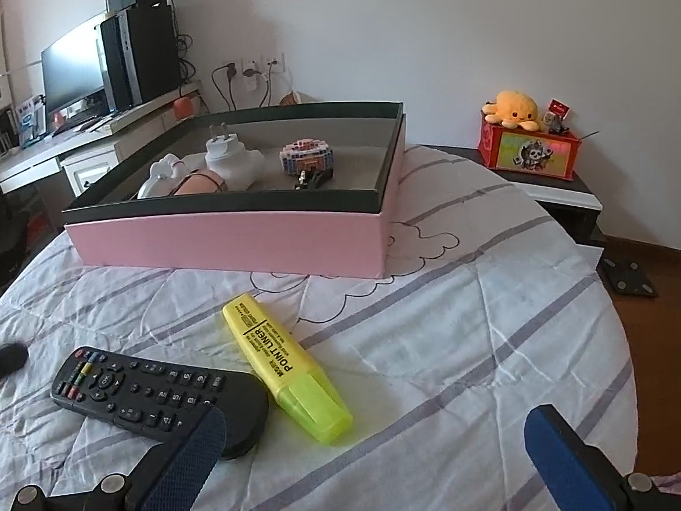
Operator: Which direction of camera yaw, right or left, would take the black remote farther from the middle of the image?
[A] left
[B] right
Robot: [B]
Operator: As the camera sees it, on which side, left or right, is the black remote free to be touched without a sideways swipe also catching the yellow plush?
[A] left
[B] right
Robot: [A]
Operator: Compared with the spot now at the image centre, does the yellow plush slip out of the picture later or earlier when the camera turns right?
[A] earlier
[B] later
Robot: [B]
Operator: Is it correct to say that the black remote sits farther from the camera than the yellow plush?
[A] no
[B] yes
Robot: [A]
